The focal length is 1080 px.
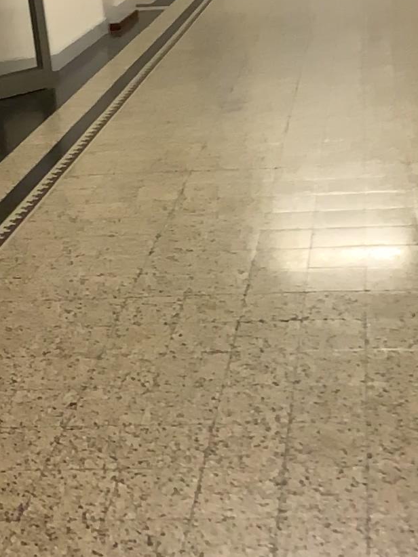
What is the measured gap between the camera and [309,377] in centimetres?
308

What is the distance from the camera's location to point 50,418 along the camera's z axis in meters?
3.01

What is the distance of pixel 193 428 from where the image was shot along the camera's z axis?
2892 mm

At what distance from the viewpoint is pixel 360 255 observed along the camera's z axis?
3.85 meters

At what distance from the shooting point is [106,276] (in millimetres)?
3879

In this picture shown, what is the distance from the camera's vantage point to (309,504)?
253cm

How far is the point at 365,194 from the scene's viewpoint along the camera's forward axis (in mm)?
4397

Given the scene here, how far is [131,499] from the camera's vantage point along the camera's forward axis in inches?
103
